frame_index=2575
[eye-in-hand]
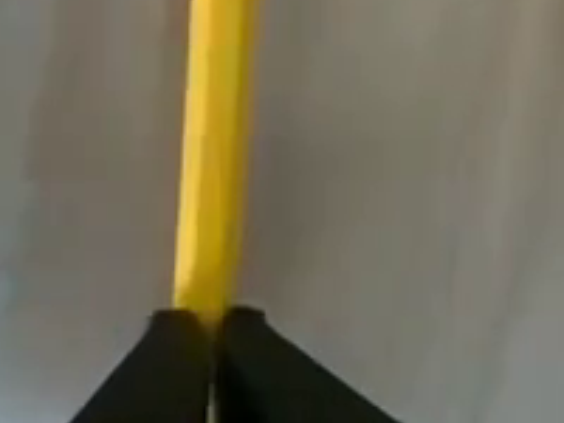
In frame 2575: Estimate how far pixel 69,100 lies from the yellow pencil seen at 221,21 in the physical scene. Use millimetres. Pixel 69,100 lies at a distance from the yellow pencil seen at 221,21 of about 20 millimeters.
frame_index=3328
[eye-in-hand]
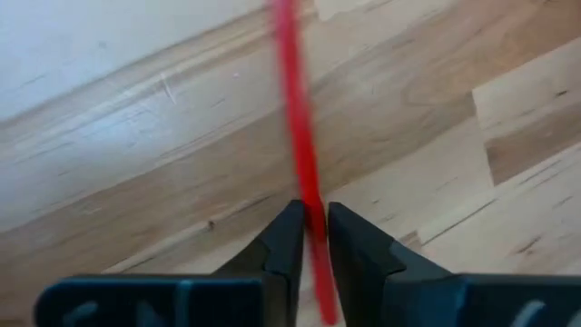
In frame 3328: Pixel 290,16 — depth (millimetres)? The distance from the camera to pixel 290,16 is 88 millimeters.
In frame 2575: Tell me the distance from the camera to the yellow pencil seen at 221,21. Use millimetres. Looking through the camera, the yellow pencil seen at 221,21 is about 108 millimeters away.
